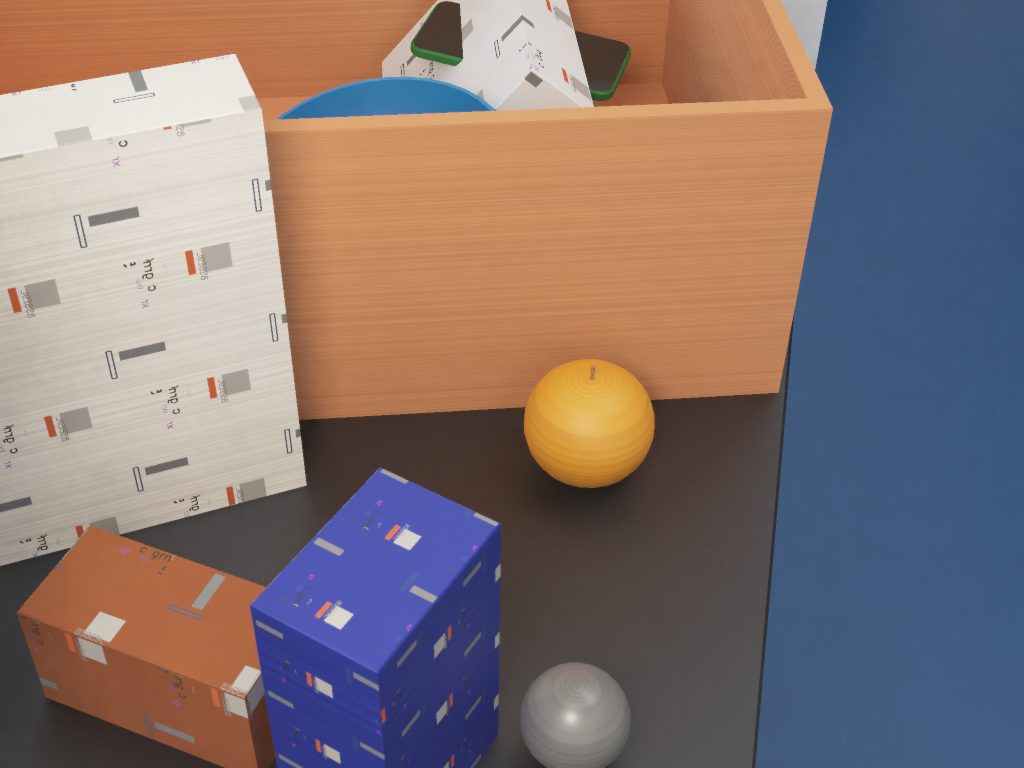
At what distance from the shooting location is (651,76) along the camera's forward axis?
1.244 m

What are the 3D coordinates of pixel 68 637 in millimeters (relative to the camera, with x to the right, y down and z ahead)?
(-223, 127, 729)

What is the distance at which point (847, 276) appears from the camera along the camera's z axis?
2.110 meters

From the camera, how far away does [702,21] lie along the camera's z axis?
1.081 meters

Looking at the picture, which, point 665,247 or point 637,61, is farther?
point 637,61

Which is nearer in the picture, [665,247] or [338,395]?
[665,247]

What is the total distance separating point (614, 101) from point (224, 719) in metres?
0.688

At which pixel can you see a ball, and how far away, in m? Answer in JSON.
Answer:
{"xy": [575, 717], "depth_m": 0.718}

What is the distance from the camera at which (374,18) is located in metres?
1.182

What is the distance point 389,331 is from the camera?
90.0 cm

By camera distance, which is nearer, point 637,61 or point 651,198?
point 651,198

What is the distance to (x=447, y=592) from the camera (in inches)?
24.79

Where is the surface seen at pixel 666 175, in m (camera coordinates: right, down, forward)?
(0.089, -0.121, 0.840)

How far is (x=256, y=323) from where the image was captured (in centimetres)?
80.3

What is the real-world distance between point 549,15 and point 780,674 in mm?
836

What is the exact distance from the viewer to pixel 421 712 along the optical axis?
656 mm

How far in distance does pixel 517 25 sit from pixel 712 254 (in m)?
0.250

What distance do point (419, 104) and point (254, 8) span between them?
0.238 metres
